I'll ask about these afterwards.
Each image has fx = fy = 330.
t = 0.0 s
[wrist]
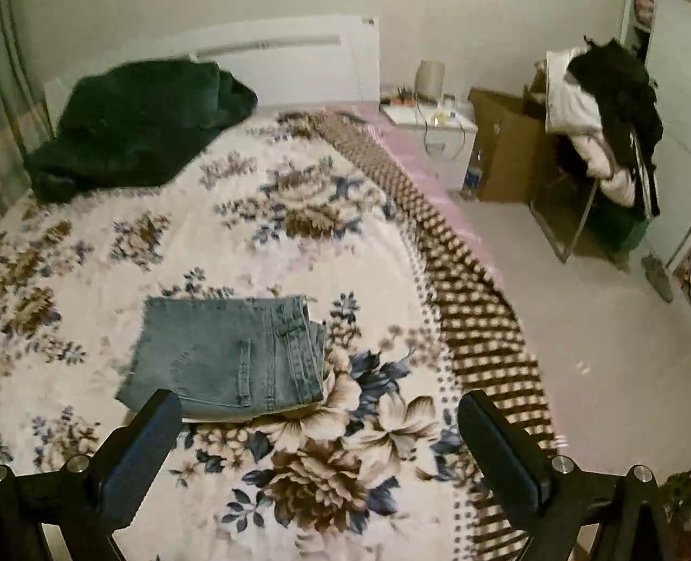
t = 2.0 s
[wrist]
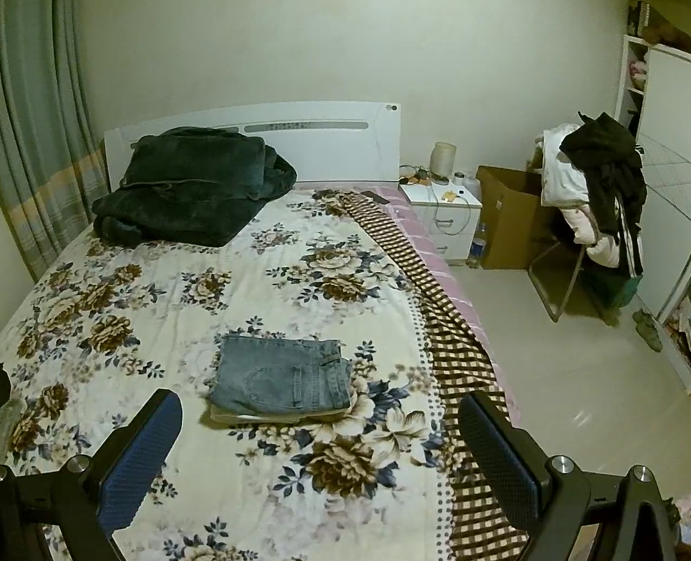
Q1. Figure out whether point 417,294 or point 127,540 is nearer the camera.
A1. point 127,540

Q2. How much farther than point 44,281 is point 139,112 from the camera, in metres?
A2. ~0.48 meters

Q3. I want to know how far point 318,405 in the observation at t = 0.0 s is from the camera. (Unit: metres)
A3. ~0.50 meters

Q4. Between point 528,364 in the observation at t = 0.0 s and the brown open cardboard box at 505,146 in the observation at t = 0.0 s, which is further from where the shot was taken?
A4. the brown open cardboard box at 505,146 in the observation at t = 0.0 s

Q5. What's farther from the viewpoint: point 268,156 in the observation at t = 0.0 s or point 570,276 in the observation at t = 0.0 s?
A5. point 570,276 in the observation at t = 0.0 s

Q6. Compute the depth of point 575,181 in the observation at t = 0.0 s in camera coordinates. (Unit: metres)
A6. ~1.48 meters

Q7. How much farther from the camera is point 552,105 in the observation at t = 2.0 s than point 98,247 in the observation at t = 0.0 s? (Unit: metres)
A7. 1.01 meters

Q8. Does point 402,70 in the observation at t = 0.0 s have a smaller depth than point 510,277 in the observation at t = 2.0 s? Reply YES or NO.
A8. YES

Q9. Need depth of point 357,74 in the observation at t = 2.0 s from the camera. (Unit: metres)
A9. ~1.59 meters

